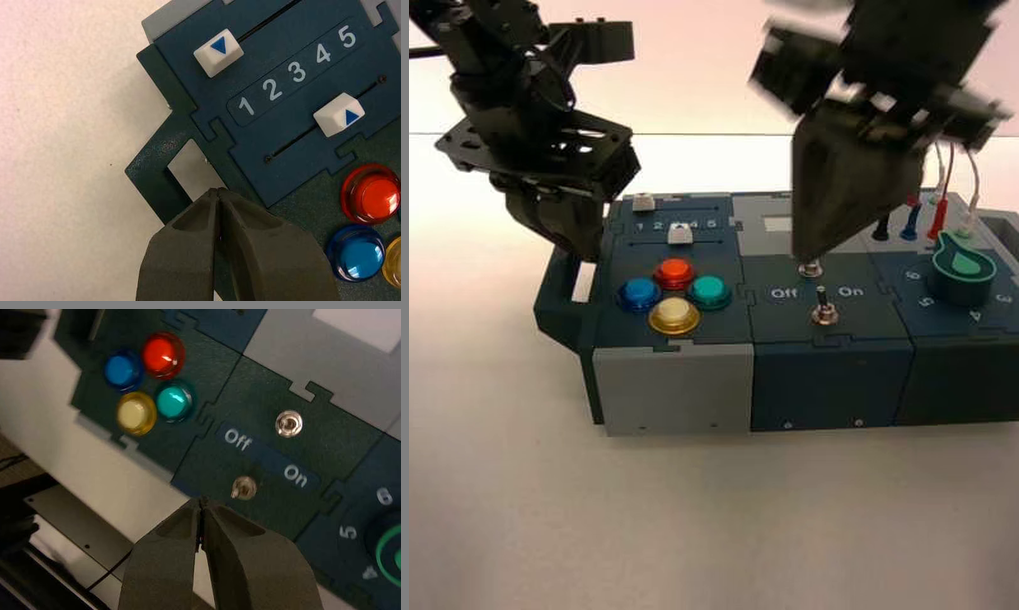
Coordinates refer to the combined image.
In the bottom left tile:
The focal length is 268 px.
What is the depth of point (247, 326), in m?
0.17
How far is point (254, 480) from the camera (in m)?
0.19
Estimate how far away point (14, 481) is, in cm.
49.7
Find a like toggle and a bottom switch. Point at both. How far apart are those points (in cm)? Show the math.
Like toggle: at (289, 424), depth ~ 17.0 cm
Bottom switch: at (243, 489), depth ~ 19.0 cm
Gap in the image plane ~ 5.1 cm
Depth gap = 19.0 - 17.0 = 2.0 cm
Straight-line distance = sqrt(gap in the image plane**2 + depth gap**2) = sqrt(5.1**2 + 2.0**2) = 5.5 cm
